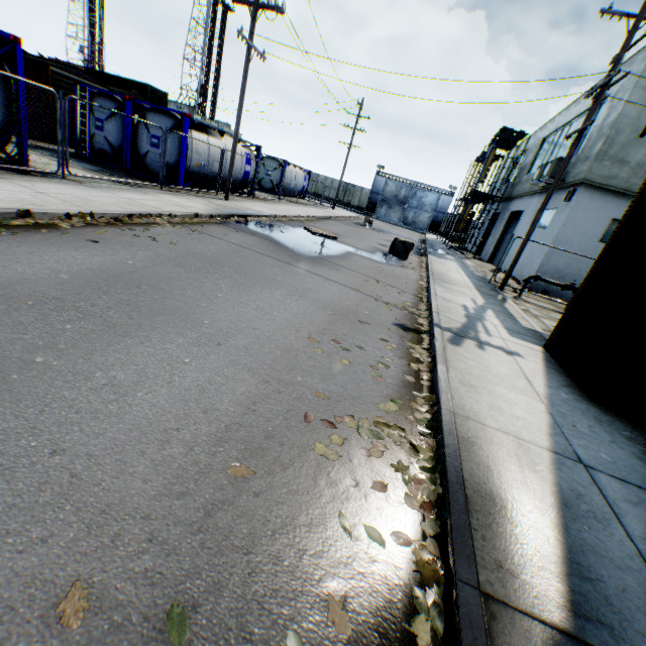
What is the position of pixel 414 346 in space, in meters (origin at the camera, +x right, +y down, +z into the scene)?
(1.56, 0.40, 5.51)

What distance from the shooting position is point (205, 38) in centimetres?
5622

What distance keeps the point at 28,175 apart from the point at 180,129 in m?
7.26

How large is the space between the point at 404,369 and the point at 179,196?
1174cm

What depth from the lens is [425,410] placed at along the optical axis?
3.76 meters

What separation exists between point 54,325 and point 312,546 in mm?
3317

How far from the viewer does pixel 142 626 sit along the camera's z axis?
4.89ft

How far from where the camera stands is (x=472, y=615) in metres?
1.73

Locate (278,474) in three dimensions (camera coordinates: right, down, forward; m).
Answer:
(-0.34, 1.15, 2.44)

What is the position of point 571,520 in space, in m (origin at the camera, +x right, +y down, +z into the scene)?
(1.98, 1.57, 2.57)

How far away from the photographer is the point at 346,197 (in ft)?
163

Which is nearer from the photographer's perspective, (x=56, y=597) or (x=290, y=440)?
(x=56, y=597)

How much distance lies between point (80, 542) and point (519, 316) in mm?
10537

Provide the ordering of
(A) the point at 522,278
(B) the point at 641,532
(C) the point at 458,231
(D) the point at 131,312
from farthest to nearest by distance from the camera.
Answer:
1. (C) the point at 458,231
2. (A) the point at 522,278
3. (D) the point at 131,312
4. (B) the point at 641,532

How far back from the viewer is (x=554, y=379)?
17.8 feet

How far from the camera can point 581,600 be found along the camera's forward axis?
1979 millimetres

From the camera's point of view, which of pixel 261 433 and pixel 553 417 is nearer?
pixel 261 433

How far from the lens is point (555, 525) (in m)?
2.47

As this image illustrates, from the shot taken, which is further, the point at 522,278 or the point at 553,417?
the point at 522,278

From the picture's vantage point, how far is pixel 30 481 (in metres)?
1.92

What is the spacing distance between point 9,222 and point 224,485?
6.41m

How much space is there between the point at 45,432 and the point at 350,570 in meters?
2.23

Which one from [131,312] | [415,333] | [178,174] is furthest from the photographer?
[178,174]
